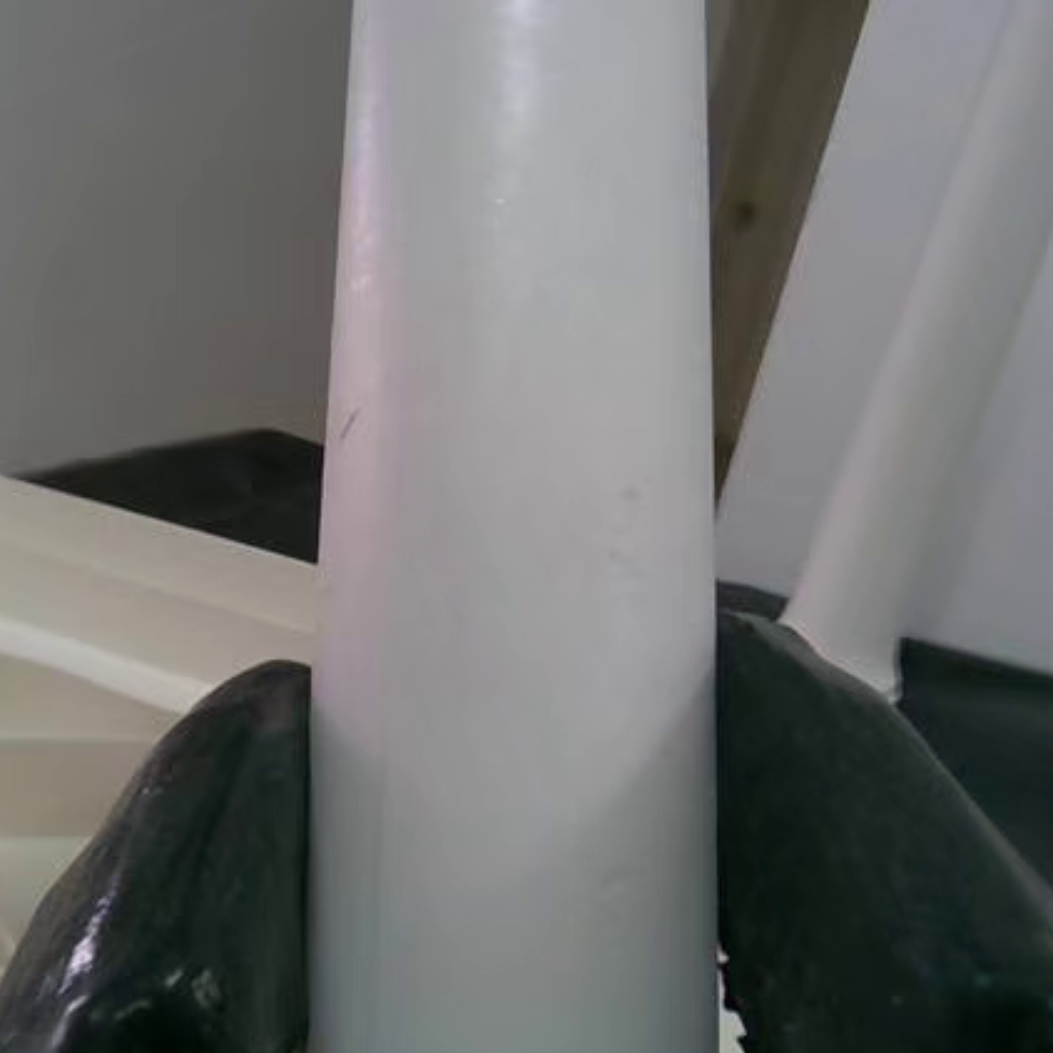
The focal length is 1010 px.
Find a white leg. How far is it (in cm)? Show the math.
Location: (514, 865)
Opposite edges: (324, 597), (710, 597)
Size in the image = 710 - 324 = 386 px
Actual size ≈ 3.1 cm
Depth = focal length · actual size / size in the image = 1010 · 3.1 / 386 = 8.1 cm
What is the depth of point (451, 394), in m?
0.079
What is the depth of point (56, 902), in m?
0.066
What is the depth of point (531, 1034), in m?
0.074
